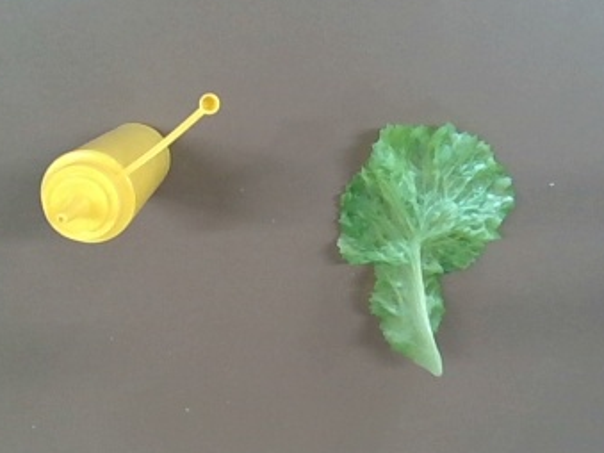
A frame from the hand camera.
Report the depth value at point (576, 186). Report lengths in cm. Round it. Approximately 50 centimetres
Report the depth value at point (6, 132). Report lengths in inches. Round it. Approximately 18 inches
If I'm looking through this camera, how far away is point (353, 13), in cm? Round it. Approximately 46 centimetres
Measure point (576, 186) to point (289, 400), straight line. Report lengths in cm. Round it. Approximately 26 centimetres
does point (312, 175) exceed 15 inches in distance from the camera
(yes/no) Yes
